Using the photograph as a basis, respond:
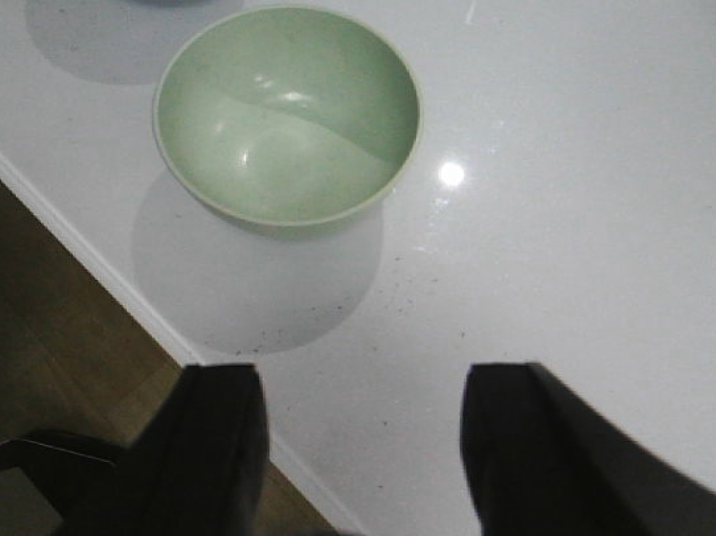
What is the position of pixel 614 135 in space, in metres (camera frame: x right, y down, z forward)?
(0.157, -0.081, 0.399)

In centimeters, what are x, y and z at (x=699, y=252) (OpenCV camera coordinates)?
(19.1, -0.9, 37.1)

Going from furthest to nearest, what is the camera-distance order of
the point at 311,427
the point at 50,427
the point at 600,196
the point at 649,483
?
the point at 50,427 → the point at 600,196 → the point at 311,427 → the point at 649,483

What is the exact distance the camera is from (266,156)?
360 mm

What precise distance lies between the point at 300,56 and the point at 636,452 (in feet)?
1.026

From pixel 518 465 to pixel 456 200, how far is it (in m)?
0.295

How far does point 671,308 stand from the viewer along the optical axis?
1.168 ft

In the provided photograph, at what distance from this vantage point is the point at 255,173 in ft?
1.168

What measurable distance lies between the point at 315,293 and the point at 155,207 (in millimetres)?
101

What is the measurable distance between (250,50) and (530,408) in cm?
29.8

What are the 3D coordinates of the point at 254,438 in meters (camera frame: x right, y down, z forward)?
(-0.016, 0.026, 0.102)

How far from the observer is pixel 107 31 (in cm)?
40.4

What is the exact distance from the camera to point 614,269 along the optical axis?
36.3 centimetres

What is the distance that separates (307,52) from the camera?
1.162ft

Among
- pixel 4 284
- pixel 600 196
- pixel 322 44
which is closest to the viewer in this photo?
pixel 322 44

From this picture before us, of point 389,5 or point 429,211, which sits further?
point 389,5

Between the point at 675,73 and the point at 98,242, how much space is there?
0.370 meters

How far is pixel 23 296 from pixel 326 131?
92.8 cm

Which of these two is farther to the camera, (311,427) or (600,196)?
(600,196)

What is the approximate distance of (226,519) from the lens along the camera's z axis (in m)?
0.079

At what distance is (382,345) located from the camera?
0.337 metres

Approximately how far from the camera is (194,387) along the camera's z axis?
0.103 metres

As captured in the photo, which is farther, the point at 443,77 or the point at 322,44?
the point at 443,77
